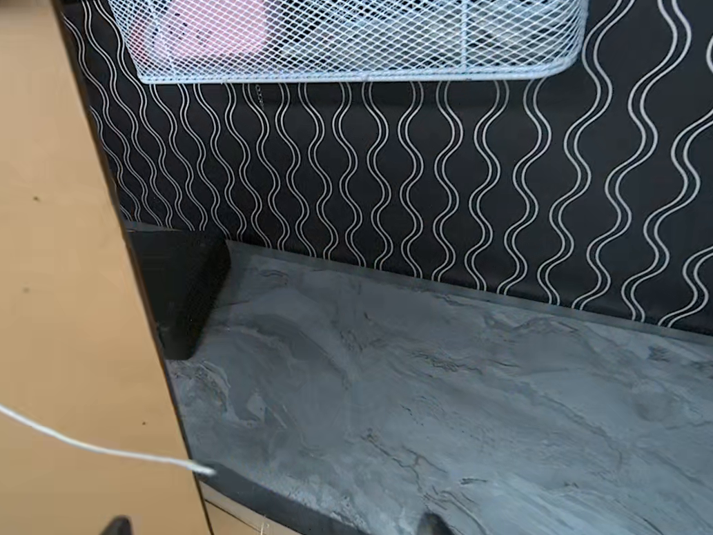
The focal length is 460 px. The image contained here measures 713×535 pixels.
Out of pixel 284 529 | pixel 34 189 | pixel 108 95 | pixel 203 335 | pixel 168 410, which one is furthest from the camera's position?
pixel 108 95

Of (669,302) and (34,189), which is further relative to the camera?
(669,302)

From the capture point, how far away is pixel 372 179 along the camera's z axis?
2.035 feet

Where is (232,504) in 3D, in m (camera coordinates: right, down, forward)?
(-0.125, 0.221, 0.442)

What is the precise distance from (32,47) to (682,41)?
0.524 metres

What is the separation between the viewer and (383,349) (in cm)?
57.3

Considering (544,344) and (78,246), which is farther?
(544,344)

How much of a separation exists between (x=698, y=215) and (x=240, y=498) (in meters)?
0.539

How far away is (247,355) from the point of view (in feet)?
1.907

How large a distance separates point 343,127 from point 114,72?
36.5 centimetres

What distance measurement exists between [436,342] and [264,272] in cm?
27.1

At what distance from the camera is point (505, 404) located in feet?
1.676

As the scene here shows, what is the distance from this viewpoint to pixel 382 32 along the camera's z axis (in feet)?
1.220

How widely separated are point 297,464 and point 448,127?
1.263 ft

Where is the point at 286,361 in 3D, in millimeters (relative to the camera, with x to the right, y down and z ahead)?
(-92, 110, 572)

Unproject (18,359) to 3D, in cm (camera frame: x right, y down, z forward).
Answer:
(-12.9, 3.3, 15.7)

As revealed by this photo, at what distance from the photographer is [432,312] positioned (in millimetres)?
610

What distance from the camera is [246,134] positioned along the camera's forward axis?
64.3cm

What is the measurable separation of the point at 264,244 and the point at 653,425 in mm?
543

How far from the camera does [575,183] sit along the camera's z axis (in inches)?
21.81

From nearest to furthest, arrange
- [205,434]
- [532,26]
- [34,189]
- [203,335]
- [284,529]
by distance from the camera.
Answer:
[34,189] < [532,26] < [284,529] < [205,434] < [203,335]

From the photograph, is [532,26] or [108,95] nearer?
[532,26]

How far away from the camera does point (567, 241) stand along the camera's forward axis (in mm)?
595
